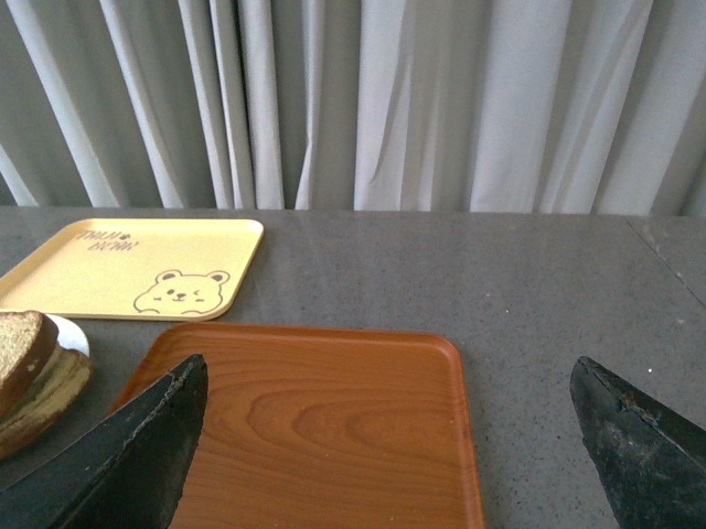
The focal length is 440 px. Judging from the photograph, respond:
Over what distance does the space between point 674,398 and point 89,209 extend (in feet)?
2.780

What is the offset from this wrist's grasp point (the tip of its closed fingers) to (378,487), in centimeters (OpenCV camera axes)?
(1.1, 14.0, 22.5)

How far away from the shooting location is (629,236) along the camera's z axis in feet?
2.084

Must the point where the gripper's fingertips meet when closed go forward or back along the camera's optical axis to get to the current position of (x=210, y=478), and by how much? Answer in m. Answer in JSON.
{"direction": "forward", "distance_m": 0.233}

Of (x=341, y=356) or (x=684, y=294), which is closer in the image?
(x=341, y=356)

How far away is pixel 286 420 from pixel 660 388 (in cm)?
34.3

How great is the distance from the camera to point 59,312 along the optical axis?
500mm

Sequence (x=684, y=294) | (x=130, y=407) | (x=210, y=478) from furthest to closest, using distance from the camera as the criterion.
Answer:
1. (x=684, y=294)
2. (x=210, y=478)
3. (x=130, y=407)

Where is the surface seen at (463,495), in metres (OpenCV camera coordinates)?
(0.081, 0.166, 0.320)

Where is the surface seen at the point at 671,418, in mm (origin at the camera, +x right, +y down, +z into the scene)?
(56, 26, 76)

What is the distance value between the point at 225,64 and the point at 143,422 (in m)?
0.610

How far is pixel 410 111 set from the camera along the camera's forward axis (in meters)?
0.596

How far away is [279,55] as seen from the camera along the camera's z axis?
0.592m

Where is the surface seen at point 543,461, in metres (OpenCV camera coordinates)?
(0.150, 0.152, 0.345)

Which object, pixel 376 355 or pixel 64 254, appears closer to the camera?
pixel 376 355

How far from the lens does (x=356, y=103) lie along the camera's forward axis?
0.631 m

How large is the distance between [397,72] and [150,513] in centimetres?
57.5

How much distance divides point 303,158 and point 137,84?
0.833ft

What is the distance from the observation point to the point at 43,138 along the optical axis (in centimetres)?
71.3

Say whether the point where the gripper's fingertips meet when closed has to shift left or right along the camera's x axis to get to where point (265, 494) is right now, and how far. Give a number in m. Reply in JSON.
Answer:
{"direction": "left", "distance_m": 0.073}

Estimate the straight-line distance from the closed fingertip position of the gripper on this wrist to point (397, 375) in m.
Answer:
0.328

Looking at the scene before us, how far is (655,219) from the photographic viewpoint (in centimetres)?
67.8

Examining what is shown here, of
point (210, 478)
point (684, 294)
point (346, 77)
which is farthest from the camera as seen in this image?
point (346, 77)

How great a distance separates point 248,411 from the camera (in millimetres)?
385

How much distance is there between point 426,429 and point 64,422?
31.4 centimetres

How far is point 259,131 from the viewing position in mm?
637

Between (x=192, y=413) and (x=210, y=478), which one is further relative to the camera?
(x=210, y=478)
